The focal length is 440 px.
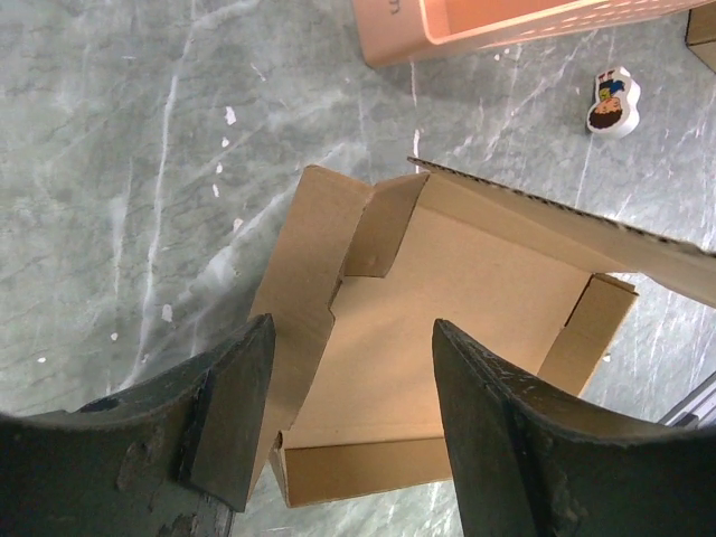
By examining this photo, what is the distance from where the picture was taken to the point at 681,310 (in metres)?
0.498

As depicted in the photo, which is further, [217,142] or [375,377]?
[375,377]

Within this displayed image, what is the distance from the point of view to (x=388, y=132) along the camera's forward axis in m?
0.223

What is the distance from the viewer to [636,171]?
15.21 inches

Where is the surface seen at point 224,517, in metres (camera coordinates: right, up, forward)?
(-0.031, -0.057, 0.101)

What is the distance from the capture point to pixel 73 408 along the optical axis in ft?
0.515

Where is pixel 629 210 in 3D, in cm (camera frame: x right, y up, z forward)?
(24.3, 5.4, 38.7)

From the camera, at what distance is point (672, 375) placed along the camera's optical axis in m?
0.508

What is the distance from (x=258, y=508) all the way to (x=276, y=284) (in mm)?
128

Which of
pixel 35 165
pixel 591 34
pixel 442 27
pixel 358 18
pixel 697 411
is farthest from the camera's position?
pixel 697 411

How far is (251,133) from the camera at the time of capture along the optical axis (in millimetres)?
182

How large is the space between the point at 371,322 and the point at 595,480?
157 millimetres

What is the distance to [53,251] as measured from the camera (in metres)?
0.148

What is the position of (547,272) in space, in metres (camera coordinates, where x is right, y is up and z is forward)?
(0.112, -0.001, 0.256)

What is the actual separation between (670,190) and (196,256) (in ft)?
1.528

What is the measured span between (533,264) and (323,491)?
0.163m

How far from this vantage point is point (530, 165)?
0.968 feet

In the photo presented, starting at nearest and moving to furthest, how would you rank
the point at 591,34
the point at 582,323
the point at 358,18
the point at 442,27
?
the point at 358,18, the point at 442,27, the point at 582,323, the point at 591,34

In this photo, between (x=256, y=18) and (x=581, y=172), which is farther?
(x=581, y=172)

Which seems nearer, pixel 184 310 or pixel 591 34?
pixel 184 310

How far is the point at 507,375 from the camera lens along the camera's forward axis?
0.093m

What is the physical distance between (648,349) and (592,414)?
47.0 cm

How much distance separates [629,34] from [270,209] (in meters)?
0.343
